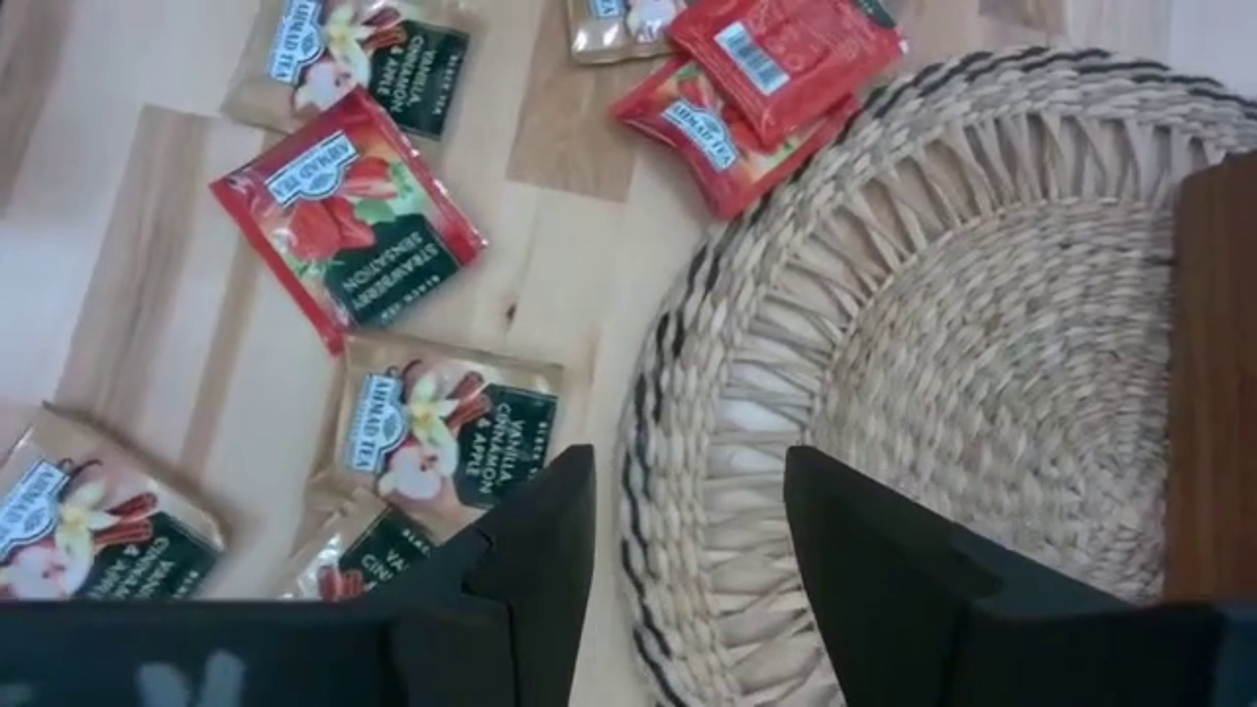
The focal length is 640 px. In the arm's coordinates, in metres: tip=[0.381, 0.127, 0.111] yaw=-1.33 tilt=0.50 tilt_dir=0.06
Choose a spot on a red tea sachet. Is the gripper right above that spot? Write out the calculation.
Red tea sachet: pixel (356, 226)
Where the gripper would land: (629, 454)
Offset right in the picture ≈ -0.095 m
Offset up in the picture ≈ 0.077 m
Picture right, in the arm's axes = (cos(yaw), sin(yaw)) = (cos(-1.33), sin(-1.33)) = (0.238, -0.971)
Picture up, in the arm's axes = (-sin(yaw), cos(yaw)) = (0.971, 0.238)
Move = offset right · picture right + offset up · picture up = -0.095 · (0.238, -0.971) + 0.077 · (0.971, 0.238) = (0.052, 0.111) m
New position = tip + move = (0.381, 0.127) + (0.052, 0.111) = (0.433, 0.238) m
Distance to move = √(0.052² + 0.111²) = 0.123 m
Lined up (within 0.02 m)? 0.123 ≥ 0.02, so no
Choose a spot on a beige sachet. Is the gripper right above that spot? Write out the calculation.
Beige sachet: pixel (110, 537)
Where the gripper would land: (629, 454)
Offset right in the picture ≈ -0.165 m
Offset up in the picture ≈ -0.027 m
Picture right, in the arm's axes = (cos(yaw), sin(yaw)) = (cos(-1.33), sin(-1.33)) = (0.238, -0.971)
Picture up, in the arm's axes = (-sin(yaw), cos(yaw)) = (0.971, 0.238)
Move = offset right · picture right + offset up · picture up = -0.165 · (0.238, -0.971) + (-0.027) · (0.971, 0.238) = (-0.065, 0.154) m
New position = tip + move = (0.381, 0.127) + (-0.065, 0.154) = (0.316, 0.281) m
Distance to move = √((-0.065)² + 0.154²) = 0.167 m
Lined up (within 0.02 m)? 0.167 ≥ 0.02, so no
